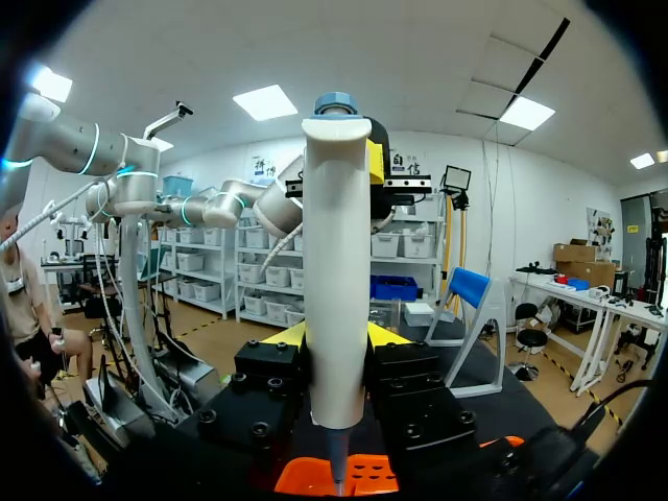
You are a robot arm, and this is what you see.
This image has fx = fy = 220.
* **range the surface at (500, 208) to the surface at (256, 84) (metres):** 3.31
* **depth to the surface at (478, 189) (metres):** 2.42
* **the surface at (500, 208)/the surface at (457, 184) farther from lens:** surface at (500, 208)
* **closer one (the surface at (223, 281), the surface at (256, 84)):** surface at (256, 84)
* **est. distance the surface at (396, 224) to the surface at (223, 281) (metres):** 2.25
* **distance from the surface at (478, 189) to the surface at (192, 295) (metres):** 4.39
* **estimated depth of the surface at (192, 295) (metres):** 2.80
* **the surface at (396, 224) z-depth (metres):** 2.51
